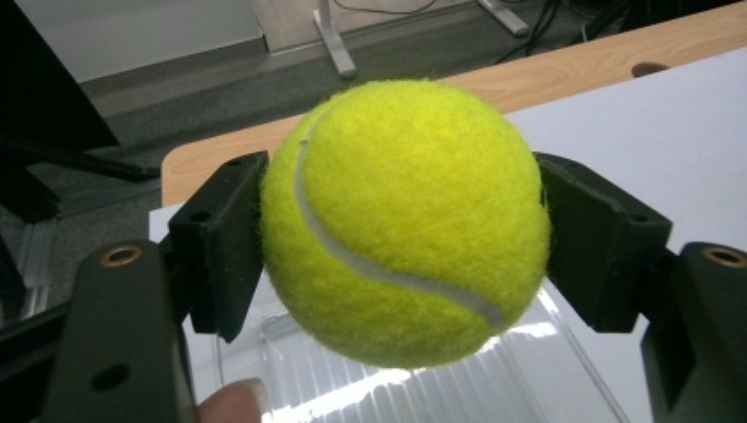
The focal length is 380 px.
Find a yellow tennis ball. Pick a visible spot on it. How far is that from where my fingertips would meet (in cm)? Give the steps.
Where the fingertips would meet: at (390, 195), depth ≈ 10.8 cm
Yellow tennis ball: at (406, 219), depth ≈ 7.7 cm
Forward = object depth − fingertip depth = 7.7 − 10.8 = -3.1 cm
Right of the fingertips ≈ 0.2 cm
Down from the fingertips ≈ 0.6 cm
Total distance = √(forward² + right² + down²) = √((-3.1)² + 0.2² + 0.6²) = 3.2 cm
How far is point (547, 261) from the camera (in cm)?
9.4
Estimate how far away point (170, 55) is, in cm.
158.0
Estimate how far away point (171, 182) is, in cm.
37.7
